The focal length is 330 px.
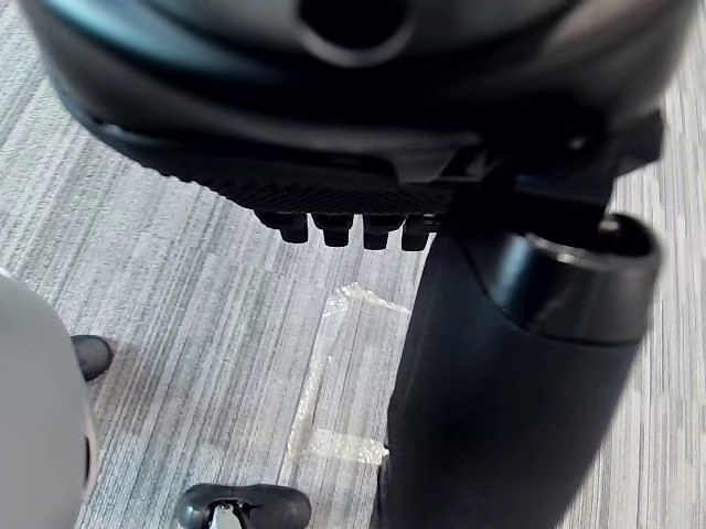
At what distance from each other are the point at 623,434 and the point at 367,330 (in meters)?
0.673

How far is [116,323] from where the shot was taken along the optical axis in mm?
478

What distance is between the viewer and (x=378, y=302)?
606 mm

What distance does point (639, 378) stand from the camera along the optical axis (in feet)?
2.631

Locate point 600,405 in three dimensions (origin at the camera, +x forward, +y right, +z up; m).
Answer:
(0.045, 0.033, -0.017)

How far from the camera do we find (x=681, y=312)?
2.973ft

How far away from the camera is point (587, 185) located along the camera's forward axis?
0.045m

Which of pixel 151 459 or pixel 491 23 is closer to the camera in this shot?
pixel 491 23

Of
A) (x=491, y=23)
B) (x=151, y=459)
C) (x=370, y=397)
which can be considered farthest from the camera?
(x=370, y=397)

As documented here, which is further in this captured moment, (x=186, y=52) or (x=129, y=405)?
(x=129, y=405)

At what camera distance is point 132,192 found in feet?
1.697

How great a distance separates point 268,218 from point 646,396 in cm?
105.1

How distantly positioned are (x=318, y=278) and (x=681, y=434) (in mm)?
1023

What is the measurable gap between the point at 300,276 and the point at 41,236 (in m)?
0.375

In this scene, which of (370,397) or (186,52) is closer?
(186,52)

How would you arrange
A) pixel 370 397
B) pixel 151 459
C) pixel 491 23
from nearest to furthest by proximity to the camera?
pixel 491 23
pixel 151 459
pixel 370 397

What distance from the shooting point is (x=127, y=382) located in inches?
18.47

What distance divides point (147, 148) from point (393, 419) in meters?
0.066

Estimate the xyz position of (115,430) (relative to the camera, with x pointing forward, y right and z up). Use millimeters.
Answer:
(454, -348, -208)

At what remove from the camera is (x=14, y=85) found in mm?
491

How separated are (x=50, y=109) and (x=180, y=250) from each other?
299mm

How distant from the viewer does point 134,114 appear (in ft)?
0.186

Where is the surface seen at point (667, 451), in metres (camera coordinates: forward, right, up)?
(0.806, 0.757, -0.428)
